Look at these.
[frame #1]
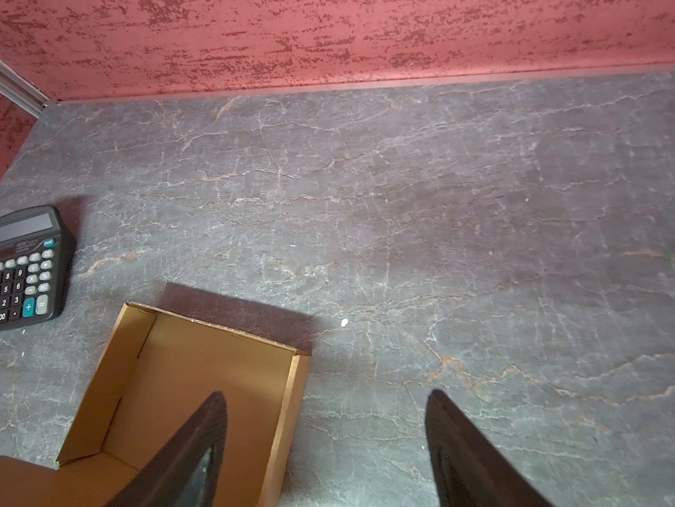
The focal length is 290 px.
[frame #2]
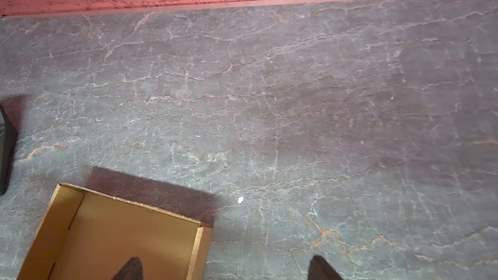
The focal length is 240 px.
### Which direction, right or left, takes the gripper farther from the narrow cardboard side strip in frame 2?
Right.

